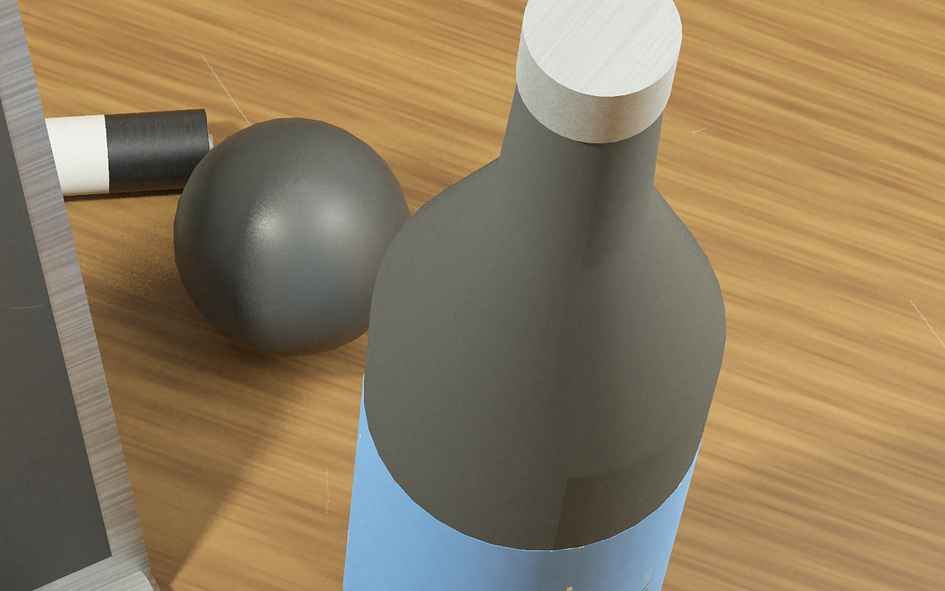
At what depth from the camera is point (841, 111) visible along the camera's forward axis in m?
1.088

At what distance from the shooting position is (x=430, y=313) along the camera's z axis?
0.813 metres

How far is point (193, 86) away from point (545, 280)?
307 millimetres

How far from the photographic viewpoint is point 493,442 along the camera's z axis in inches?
32.14

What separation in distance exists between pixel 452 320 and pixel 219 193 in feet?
0.663

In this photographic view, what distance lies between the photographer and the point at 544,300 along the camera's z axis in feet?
2.597

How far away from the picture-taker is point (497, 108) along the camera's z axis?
3.544 feet

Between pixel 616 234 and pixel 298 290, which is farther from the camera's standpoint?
pixel 298 290

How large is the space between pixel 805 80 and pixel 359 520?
0.249m

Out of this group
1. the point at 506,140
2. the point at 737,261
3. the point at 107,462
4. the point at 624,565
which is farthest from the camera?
the point at 737,261

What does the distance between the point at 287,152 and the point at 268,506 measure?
0.305ft

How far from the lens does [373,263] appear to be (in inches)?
39.35

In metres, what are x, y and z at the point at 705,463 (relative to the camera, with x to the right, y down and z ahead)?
(0.061, 0.044, 1.033)

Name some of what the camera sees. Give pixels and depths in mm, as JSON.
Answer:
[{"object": "battery", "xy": [128, 150], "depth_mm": 1043}]

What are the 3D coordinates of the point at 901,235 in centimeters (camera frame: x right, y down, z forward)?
(11.7, -1.6, 107.0)

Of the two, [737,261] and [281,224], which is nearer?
[281,224]

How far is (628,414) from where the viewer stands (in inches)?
32.07

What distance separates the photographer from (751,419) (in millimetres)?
1040
